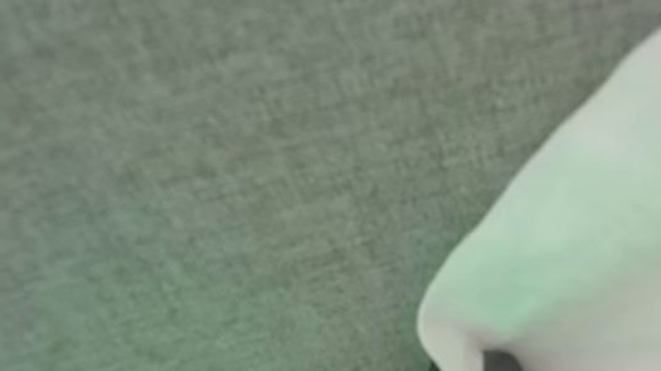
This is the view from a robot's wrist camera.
> i need the depth for pixel (627, 369)
1) 2.9 inches 2) 6.1 inches
1
> How far away from the viewer does pixel (651, 250) sit?
1) 2.8 inches 2) 1.0 inches 3) 1.7 inches 4) 0.6 inches
1
> depth of pixel (424, 166)
1) 2.9 inches 2) 5.8 inches 3) 1.4 inches
1
> Depth estimate for pixel (456, 322), please.
1) 6.5 inches 2) 3.0 inches 3) 4.4 inches 4) 9.5 inches
2
